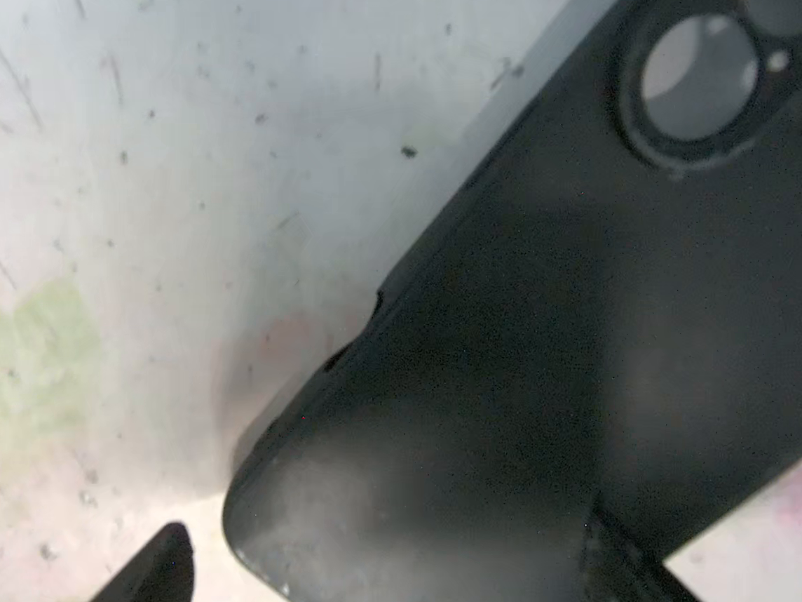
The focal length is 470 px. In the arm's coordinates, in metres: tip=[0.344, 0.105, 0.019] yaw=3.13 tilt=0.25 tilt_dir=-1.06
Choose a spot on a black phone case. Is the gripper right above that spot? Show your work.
Black phone case: pixel (716, 269)
Going straight down, the gripper lands at: (374, 544)
Error right in the image: about 0.056 m
Error up in the image: about 0.054 m
Image right, in the arm's axes = (cos(yaw), sin(yaw)) = (cos(3.13), sin(3.13)) = (-1.000, 0.012)
Image up, in the arm's axes = (-sin(yaw), cos(yaw)) = (-0.012, -1.000)
Move = error right * image right + error up * image up = 0.056 * (-1.000, 0.012) + 0.054 * (-0.012, -1.000) = (-0.057, -0.053) m
Target = tip + move = (0.344, 0.105) + (-0.057, -0.053) = (0.287, 0.052) m
Length of the move = sqrt((-0.057)^2 + (-0.053)^2) = 0.078 m
Lined up (within 0.02 m)? 0.078 >= 0.02, so no
